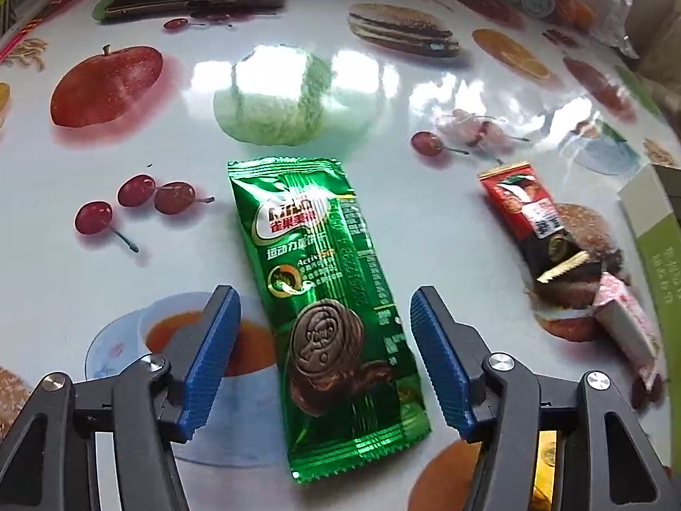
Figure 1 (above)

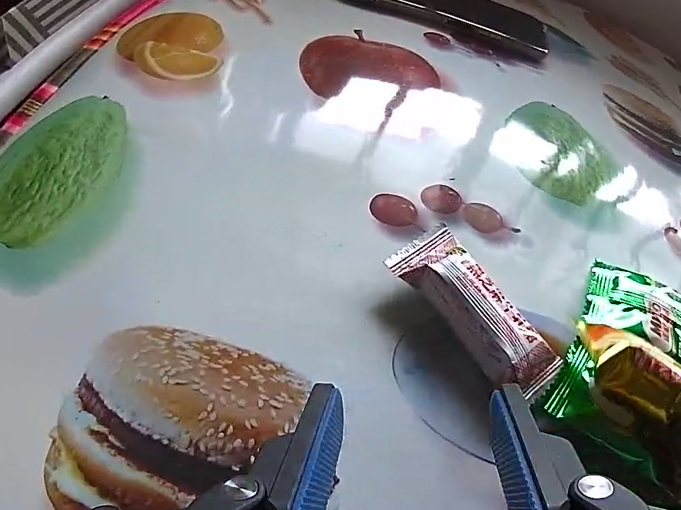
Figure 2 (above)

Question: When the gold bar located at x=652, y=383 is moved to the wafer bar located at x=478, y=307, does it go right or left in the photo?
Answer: Left

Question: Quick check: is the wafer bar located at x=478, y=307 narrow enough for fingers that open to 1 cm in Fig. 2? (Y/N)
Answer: N

